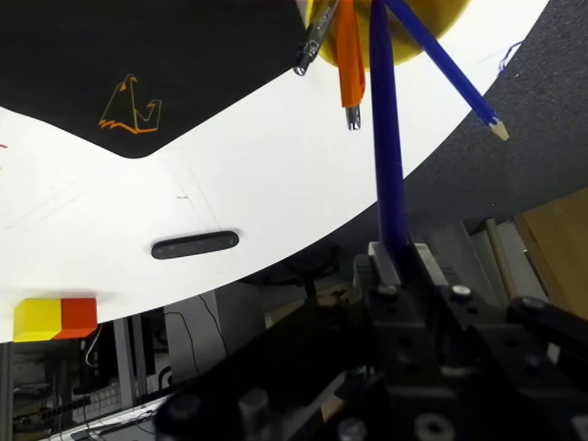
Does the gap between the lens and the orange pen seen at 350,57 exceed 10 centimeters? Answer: Yep.
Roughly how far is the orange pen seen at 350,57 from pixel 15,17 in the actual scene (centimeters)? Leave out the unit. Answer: 20.0
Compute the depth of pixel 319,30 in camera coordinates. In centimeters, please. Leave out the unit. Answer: 18.2
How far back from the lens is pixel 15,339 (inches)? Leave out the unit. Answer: 25.2
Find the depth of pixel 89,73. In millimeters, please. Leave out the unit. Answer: 299
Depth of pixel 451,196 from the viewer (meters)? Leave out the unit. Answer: 2.629
